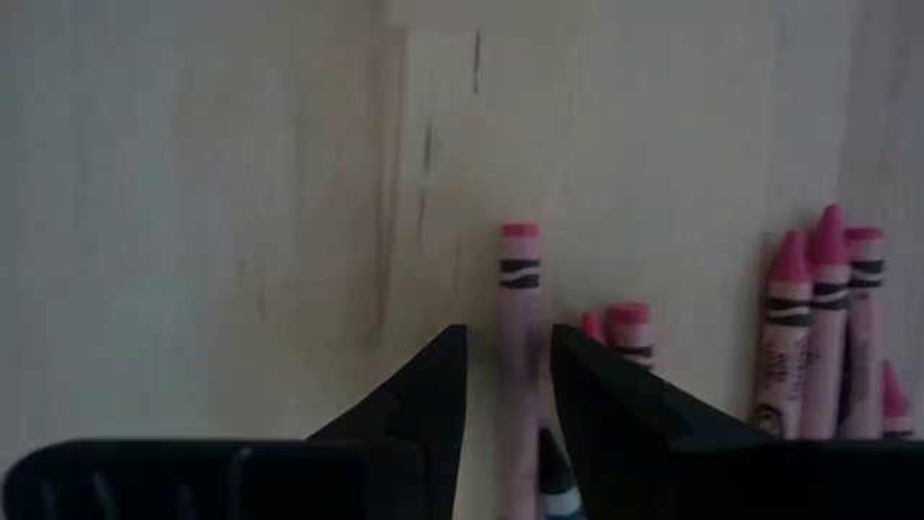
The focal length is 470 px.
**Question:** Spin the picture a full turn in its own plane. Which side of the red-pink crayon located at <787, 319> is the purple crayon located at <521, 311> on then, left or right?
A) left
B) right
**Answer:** A)

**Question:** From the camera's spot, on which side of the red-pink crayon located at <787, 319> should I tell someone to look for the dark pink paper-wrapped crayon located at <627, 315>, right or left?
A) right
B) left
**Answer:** B)

